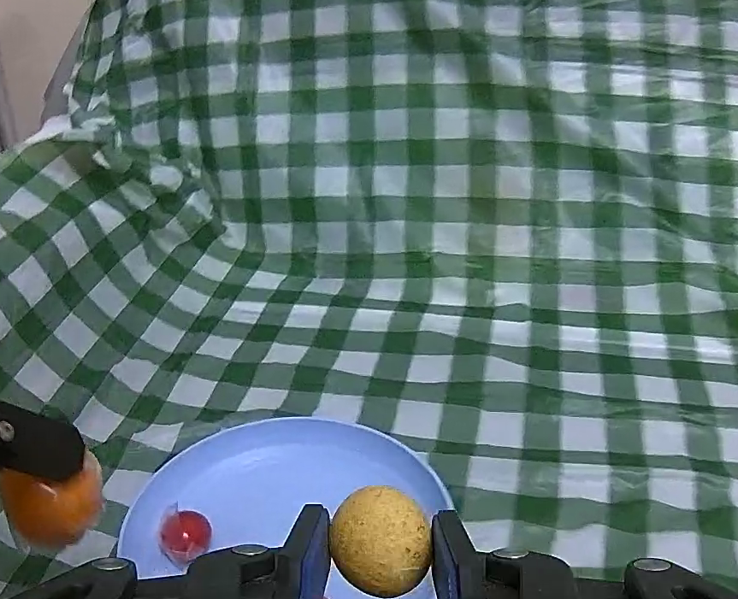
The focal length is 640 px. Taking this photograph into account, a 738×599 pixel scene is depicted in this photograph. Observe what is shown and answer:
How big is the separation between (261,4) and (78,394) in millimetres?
452

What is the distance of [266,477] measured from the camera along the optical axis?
0.41 metres

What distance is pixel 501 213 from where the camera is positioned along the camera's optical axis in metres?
0.62

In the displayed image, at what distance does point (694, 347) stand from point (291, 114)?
46.1cm

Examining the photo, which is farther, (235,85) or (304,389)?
(235,85)

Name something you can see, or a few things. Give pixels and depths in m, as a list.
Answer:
- round tan-yellow fruit (381, 539): 0.123 m

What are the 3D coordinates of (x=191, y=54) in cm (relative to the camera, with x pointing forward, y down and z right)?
(65.7, -27.7, -19.7)

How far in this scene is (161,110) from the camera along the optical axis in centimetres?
69.4

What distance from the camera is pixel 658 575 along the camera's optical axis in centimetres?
8.3

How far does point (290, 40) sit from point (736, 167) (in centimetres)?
48.0

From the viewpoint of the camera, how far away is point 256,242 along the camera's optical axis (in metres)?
0.69

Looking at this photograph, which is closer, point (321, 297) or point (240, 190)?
point (321, 297)

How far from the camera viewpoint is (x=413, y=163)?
0.64 m

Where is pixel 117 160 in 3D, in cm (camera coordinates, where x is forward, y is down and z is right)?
(57.0, -13.8, -23.9)

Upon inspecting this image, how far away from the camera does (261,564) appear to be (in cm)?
9.9

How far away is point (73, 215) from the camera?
0.54 meters

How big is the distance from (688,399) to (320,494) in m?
0.30
